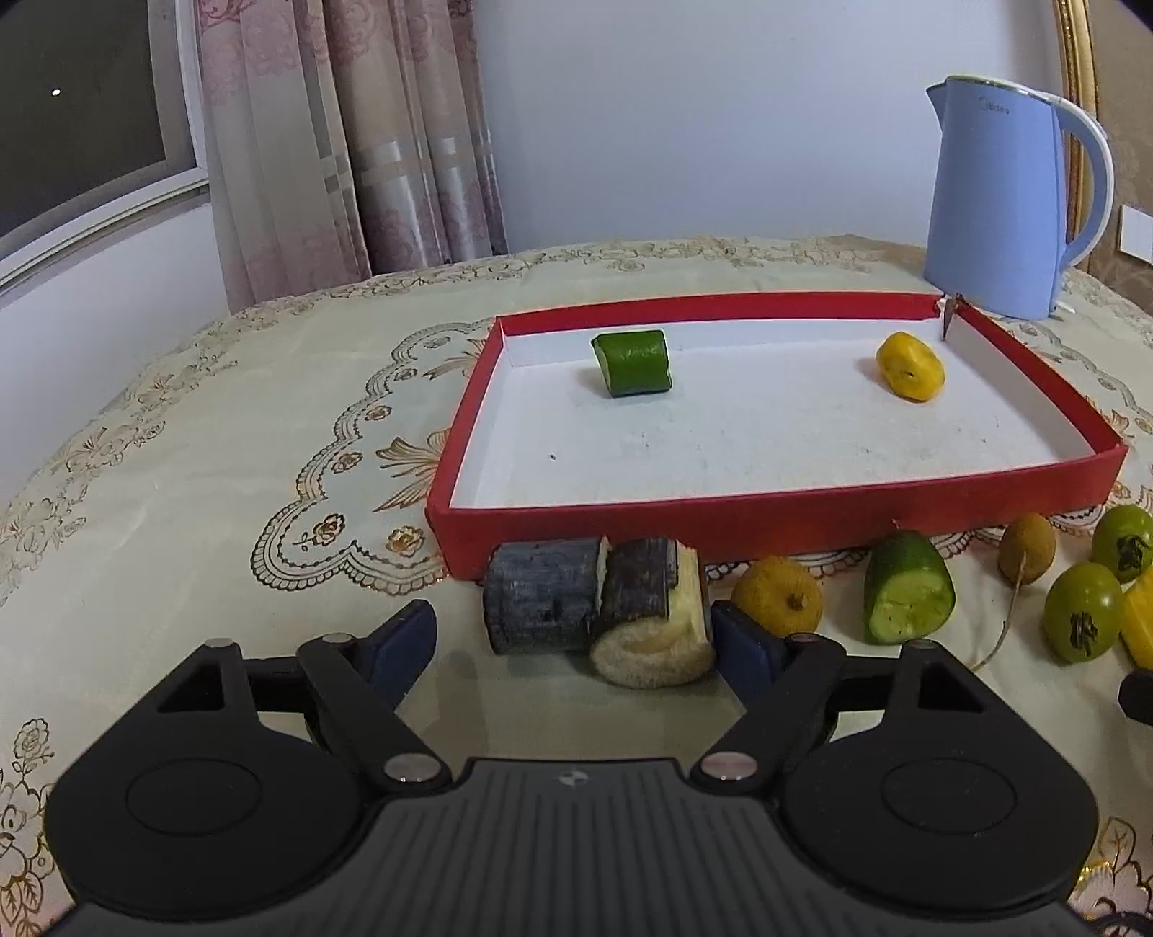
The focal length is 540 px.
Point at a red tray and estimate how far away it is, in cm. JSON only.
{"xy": [786, 516], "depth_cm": 16.6}
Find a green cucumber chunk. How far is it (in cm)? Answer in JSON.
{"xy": [633, 363], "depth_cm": 26.4}
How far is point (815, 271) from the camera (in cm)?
45.8
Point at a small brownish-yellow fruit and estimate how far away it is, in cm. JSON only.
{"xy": [779, 595], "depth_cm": 14.6}
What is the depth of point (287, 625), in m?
0.183
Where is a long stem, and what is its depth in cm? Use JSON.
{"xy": [1027, 548], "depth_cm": 14.2}
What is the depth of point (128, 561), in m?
0.221
